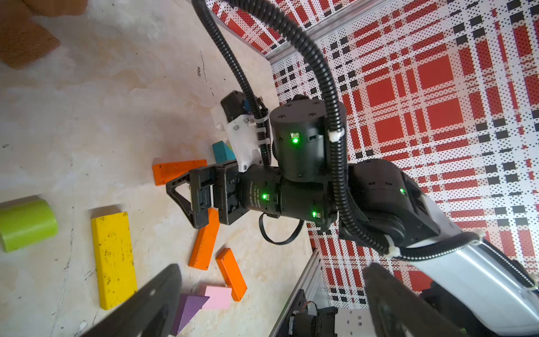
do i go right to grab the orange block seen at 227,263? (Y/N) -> N
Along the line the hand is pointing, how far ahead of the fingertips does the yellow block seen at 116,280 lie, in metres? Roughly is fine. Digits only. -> 0.07
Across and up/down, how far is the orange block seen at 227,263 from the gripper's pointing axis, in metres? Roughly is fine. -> 0.08 to the left, 0.21 down
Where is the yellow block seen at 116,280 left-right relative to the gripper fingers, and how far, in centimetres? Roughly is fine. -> 16 to the left
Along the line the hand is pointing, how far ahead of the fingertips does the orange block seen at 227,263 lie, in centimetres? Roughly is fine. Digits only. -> 17
